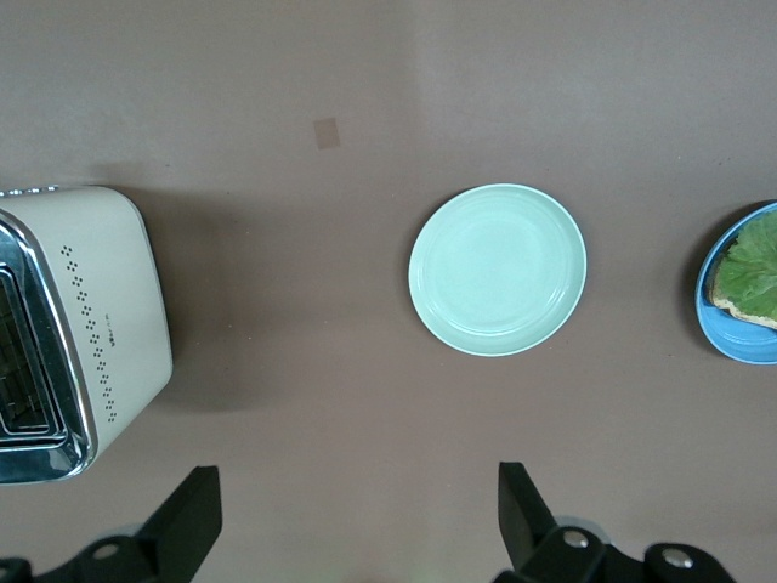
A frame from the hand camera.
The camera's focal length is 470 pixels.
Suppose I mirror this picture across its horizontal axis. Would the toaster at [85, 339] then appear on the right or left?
Left.
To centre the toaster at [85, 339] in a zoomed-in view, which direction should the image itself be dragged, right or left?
Right.
